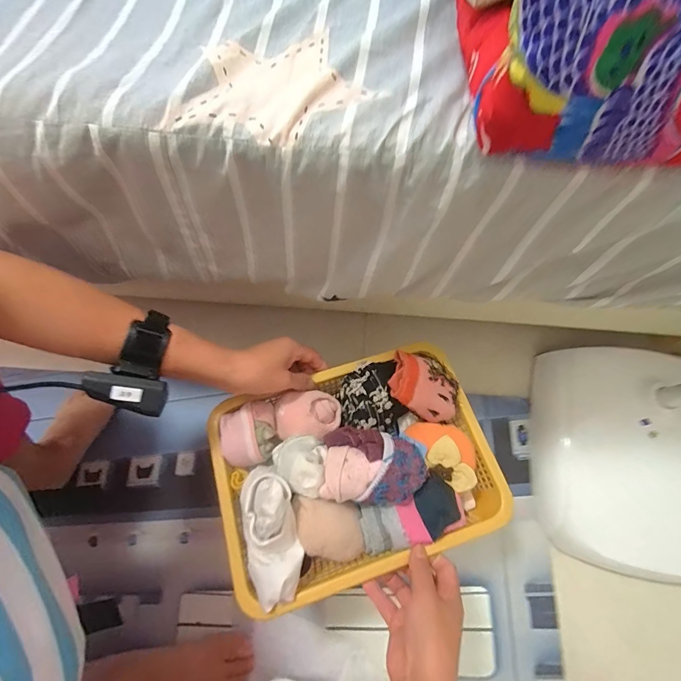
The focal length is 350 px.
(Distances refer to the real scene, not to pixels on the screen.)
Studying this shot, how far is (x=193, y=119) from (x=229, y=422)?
1.008 ft

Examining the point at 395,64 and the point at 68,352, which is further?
the point at 68,352

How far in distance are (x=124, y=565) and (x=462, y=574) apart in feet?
1.674

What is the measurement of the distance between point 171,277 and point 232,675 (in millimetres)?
532

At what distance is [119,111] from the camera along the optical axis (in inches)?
10.00

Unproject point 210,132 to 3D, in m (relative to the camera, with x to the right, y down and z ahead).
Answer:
(-0.093, -0.150, 0.254)

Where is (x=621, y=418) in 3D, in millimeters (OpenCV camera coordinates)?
(433, 121, 547)

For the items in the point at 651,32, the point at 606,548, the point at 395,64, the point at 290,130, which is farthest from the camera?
the point at 606,548

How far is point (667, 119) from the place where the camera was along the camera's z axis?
183 millimetres

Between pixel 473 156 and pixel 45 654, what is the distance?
0.433 m

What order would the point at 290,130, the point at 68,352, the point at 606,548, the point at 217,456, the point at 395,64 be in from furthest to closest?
the point at 606,548 → the point at 217,456 → the point at 68,352 → the point at 395,64 → the point at 290,130

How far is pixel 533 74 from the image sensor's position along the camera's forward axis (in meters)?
0.173

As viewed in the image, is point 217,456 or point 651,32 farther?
point 217,456

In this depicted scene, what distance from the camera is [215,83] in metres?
0.271

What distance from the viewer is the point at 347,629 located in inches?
19.90

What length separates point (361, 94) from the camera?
27.2 cm

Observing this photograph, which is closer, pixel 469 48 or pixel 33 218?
pixel 469 48

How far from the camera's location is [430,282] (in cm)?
38.0

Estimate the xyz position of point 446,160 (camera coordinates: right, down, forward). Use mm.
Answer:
(76, -129, 254)

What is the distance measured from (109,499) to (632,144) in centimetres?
75.3

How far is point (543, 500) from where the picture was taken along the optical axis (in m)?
0.564

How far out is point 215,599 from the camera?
523 mm

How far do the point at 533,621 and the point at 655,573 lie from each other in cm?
18.7
